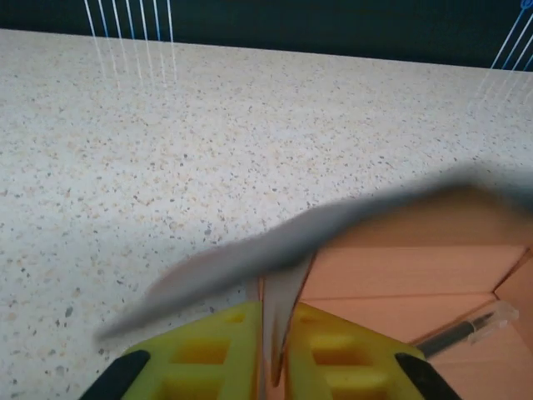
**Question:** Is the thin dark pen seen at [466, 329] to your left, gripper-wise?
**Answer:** no

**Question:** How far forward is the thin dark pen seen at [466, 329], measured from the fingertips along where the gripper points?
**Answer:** roughly 5.6cm

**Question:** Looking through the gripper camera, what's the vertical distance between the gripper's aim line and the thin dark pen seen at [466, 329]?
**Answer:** 6.8cm down

